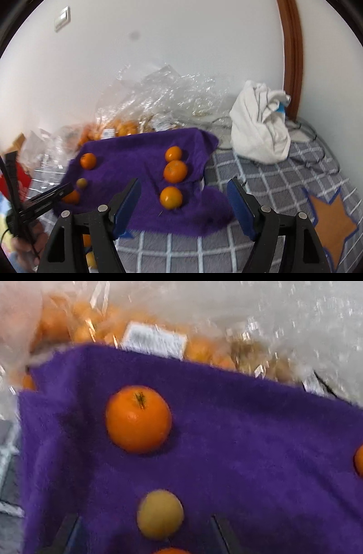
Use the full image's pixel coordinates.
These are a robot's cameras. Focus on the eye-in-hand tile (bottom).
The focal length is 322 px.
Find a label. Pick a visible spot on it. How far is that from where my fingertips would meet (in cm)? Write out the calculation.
Where the fingertips would meet: at (146, 523), depth: about 13.1 cm
Label: at (155, 338), depth: about 29.2 cm
Forward = object depth - fingertip depth = 29.2 - 13.1 = 16.1 cm
Right of the fingertips: about 0.9 cm
Down from the fingertips: about -13.0 cm
Distance = sqrt(forward^2 + right^2 + down^2) = sqrt(16.1^2 + 0.9^2 + (-13.0)^2) = 20.7 cm
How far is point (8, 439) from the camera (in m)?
0.192
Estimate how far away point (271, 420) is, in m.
0.272
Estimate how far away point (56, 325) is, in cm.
29.8
